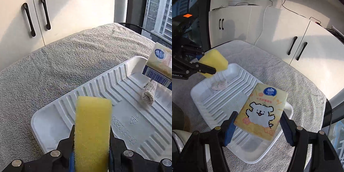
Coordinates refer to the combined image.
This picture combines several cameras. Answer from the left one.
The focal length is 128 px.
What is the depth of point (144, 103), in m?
0.230
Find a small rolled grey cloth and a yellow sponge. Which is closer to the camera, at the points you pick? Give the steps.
Small rolled grey cloth: at (149, 92), depth ≈ 21.8 cm
Yellow sponge: at (93, 136), depth ≈ 9.0 cm
Depths: 9.0 < 21.8
Answer: yellow sponge
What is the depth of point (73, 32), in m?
0.459
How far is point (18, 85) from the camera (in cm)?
26.1
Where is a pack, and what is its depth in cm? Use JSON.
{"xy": [171, 67], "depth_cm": 13.6}
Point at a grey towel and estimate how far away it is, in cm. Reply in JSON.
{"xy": [29, 80], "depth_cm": 26.8}
